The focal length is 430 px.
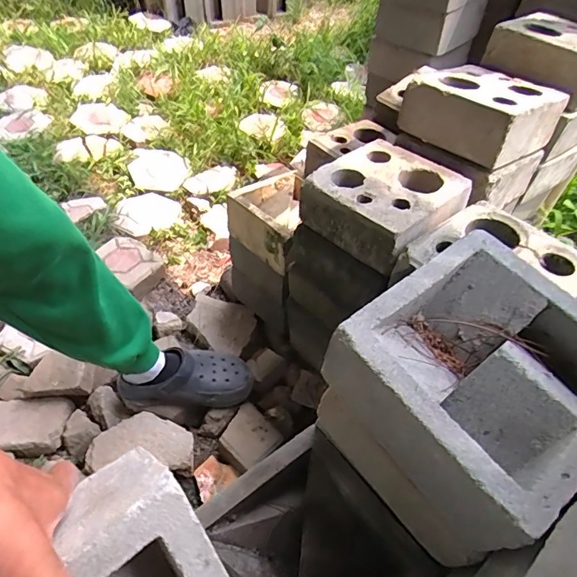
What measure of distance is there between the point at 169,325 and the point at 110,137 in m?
0.899

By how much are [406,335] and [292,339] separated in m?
0.585

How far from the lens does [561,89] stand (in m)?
0.728

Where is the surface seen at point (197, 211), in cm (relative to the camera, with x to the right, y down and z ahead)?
(-28.9, -24.4, 134.7)

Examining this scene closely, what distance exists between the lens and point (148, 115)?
1.619 meters

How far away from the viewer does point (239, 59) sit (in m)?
1.805

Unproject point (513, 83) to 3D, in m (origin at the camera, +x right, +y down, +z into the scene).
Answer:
(0.402, -0.366, 0.759)

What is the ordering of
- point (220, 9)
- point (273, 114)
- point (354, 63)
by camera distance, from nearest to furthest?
1. point (273, 114)
2. point (354, 63)
3. point (220, 9)

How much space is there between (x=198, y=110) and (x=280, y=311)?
1.011 meters

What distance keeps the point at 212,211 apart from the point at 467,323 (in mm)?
1065

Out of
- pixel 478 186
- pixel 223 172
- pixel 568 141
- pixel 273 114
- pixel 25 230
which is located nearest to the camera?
pixel 25 230

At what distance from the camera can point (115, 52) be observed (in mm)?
1894

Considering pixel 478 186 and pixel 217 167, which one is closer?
pixel 478 186

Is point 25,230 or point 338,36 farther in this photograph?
point 338,36

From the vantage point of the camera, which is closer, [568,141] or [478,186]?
[478,186]

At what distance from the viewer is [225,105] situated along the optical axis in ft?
5.442

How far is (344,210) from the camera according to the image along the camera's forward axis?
2.067 feet

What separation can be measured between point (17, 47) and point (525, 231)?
227.9cm

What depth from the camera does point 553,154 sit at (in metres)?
0.800

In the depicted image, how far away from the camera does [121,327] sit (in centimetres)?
69.3

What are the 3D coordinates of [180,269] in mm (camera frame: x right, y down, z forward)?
(-304, -53, 1200)

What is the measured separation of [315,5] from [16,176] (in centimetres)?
233.4

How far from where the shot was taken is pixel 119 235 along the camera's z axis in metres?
1.232
